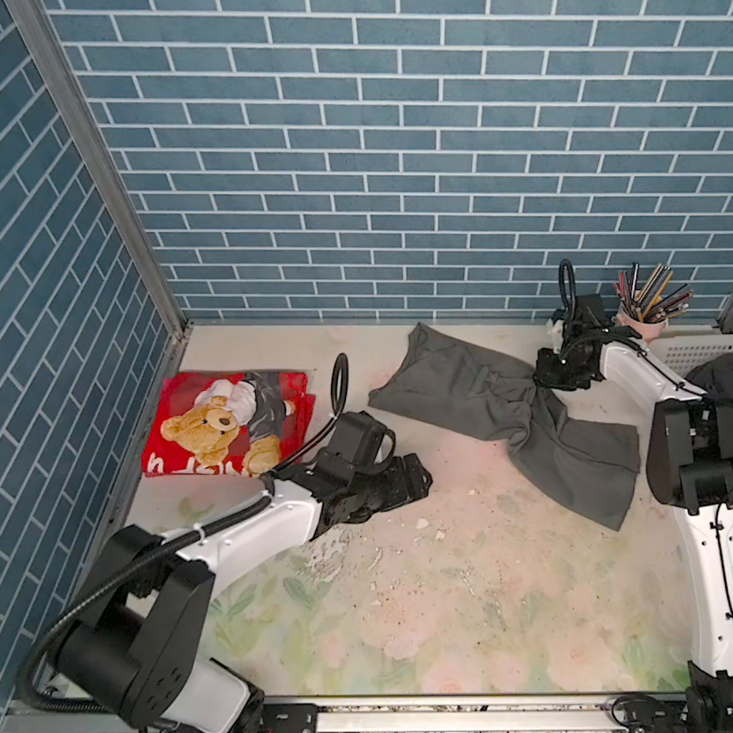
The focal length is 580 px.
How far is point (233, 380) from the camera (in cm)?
106.5
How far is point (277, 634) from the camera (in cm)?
83.8
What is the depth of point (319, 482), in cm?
66.1
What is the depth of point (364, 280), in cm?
119.3
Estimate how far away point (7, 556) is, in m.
0.771
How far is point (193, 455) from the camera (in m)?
0.958
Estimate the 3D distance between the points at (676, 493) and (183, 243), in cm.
96.5
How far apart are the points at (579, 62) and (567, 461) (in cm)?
62.6
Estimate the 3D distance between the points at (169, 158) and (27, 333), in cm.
37.2
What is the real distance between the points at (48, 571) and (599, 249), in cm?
107.5
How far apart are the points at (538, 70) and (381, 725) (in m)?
0.957
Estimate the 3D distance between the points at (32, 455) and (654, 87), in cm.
107.1
